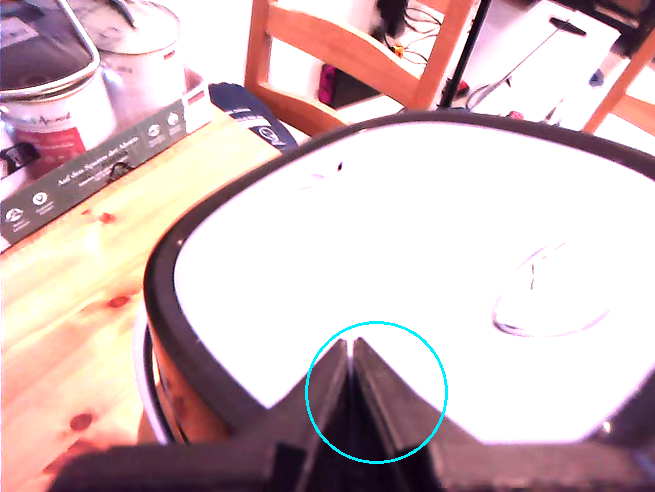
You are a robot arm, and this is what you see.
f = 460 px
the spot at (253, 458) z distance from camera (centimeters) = 5.6
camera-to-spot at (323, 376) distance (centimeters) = 10.6
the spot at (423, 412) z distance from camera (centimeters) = 8.9
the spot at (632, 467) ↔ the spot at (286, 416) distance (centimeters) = 5.6
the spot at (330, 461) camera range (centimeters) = 9.5
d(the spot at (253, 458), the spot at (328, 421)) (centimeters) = 3.7
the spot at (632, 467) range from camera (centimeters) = 5.3
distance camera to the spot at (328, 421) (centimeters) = 9.1
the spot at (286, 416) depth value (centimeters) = 8.8
